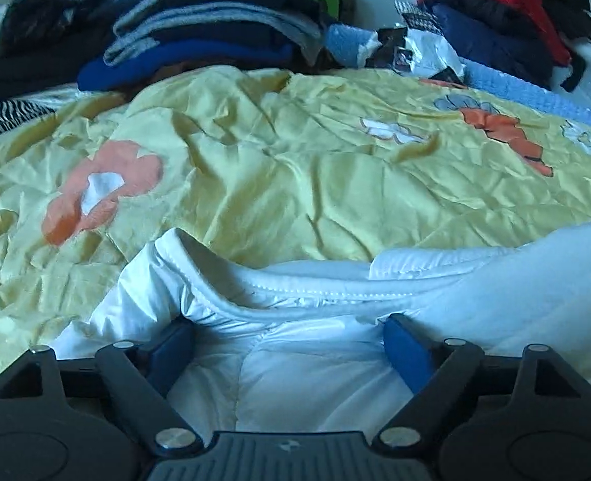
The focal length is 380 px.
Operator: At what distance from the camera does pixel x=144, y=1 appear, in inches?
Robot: Roughly 14.7 in from the viewpoint.
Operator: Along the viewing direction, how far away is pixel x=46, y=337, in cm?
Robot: Pixel x=46, y=337 sits about 13.2 cm away.
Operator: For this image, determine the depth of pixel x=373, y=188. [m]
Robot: That's 0.238 m.
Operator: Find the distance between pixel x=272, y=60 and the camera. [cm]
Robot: Roughly 38.4 cm from the viewpoint.
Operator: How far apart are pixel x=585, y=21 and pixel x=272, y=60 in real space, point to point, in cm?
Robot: That's roughly 161.9 cm.
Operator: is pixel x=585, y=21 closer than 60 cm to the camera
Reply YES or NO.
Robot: NO
